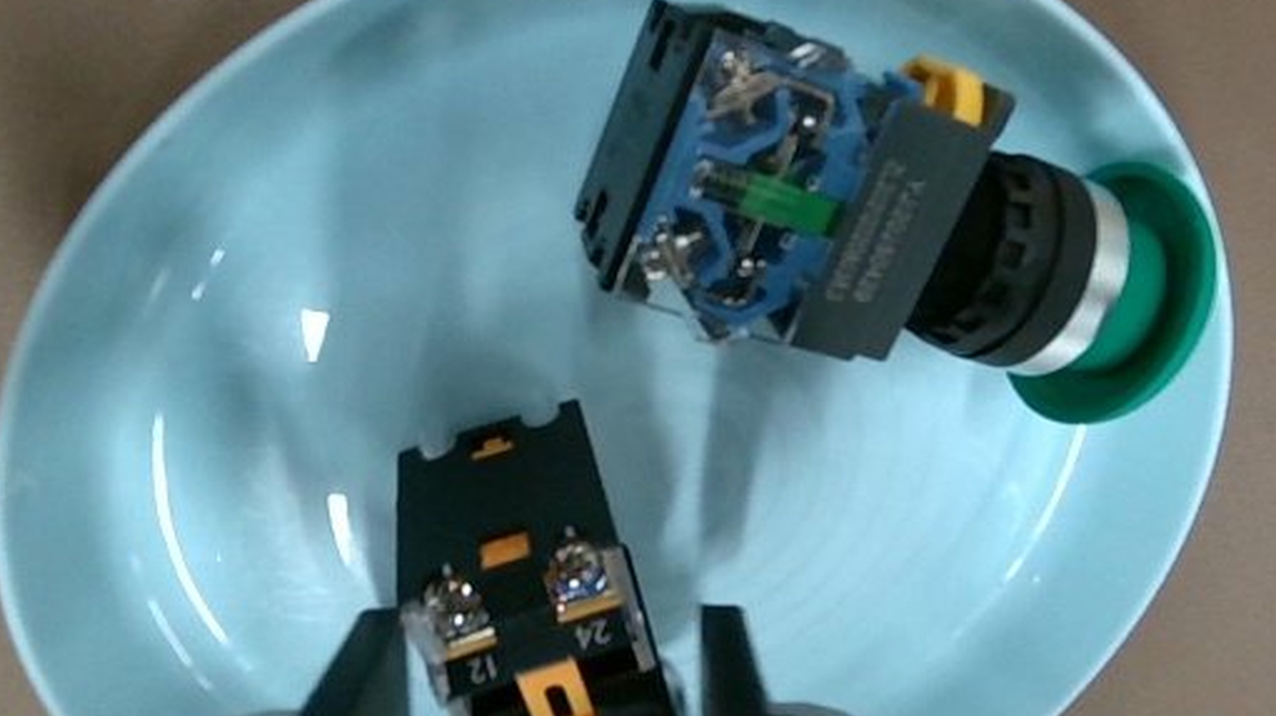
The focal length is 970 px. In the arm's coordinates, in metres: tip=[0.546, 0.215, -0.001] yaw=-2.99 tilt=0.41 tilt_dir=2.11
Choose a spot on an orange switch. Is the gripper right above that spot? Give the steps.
Orange switch: pixel (565, 712)
Spot straight below the gripper: (553, 658)
Offset right in the picture ≈ -0.001 m
Offset up in the picture ≈ 0.022 m (measured in the arm's xy plane; from this camera angle, the point appears below the landing spot)
Picture right, in the arm's axes = (cos(yaw), sin(yaw)) = (cos(-2.99), sin(-2.99)) = (-0.989, -0.151)
Picture up, in the arm's axes = (-sin(yaw), cos(yaw)) = (0.151, -0.989)
Move = offset right × picture right + offset up × picture up = -0.001 × (-0.989, -0.151) + 0.022 × (0.151, -0.989) = (0.004, -0.022) m
Goal = tip + move = (0.546, 0.215) + (0.004, -0.022) = (0.550, 0.193) m
Distance to move = √(0.004² + (-0.022)²) = 0.022 m
Lined up (within 0.02 m)? 0.022 ≥ 0.02, so no
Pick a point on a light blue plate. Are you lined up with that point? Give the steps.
Light blue plate: pixel (186, 432)
Spot straight below the gripper: (553, 658)
Offset right in the picture ≈ -0.051 m
Offset up in the picture ≈ 0.047 m
Picture right, in the arm's axes = (cos(yaw), sin(yaw)) = (cos(-2.99), sin(-2.99)) = (-0.989, -0.151)
Picture up, in the arm's axes = (-sin(yaw), cos(yaw)) = (0.151, -0.989)
Move = offset right × picture right + offset up × picture up = -0.051 × (-0.989, -0.151) + 0.047 × (0.151, -0.989) = (0.058, -0.039) m
Goal = tip + move = (0.546, 0.215) + (0.058, -0.039) = (0.604, 0.176) m
Distance to move = √(0.058² + (-0.039)²) = 0.070 m
Lined up (within 0.02 m)? 0.070 ≥ 0.02, so no
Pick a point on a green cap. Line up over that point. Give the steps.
Green cap: pixel (1164, 298)
Spot straight below the gripper: (553, 658)
Offset right in the picture ≈ 0.083 m
Offset up in the picture ≈ 0.070 m
Picture right, in the arm's axes = (cos(yaw), sin(yaw)) = (cos(-2.99), sin(-2.99)) = (-0.989, -0.151)
Picture up, in the arm's axes = (-sin(yaw), cos(yaw)) = (0.151, -0.989)
Move = offset right × picture right + offset up × picture up = 0.083 × (-0.989, -0.151) + 0.070 × (0.151, -0.989) = (-0.072, -0.082) m
Goal = tip + move = (0.546, 0.215) + (-0.072, -0.082) = (0.474, 0.133) m
Distance to move = √((-0.072)² + (-0.082)²) = 0.109 m
Lined up already (within 0.02 m)? 0.109 ≥ 0.02, so no
